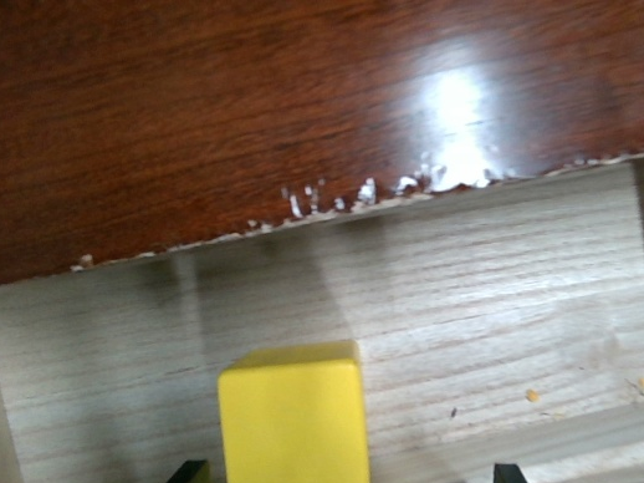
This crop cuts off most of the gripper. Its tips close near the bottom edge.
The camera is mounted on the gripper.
Lateral offset direction of the block at x=294, y=423 relative to the TCP: left or right?

left

find the forward offset of the block at x=294, y=423 from the fingertips along the tool axis
In mm, please.

5

In the end effector's frame, where vertically is the block at x=294, y=423 compared with the gripper's line of pointing (mm)?

up by 17

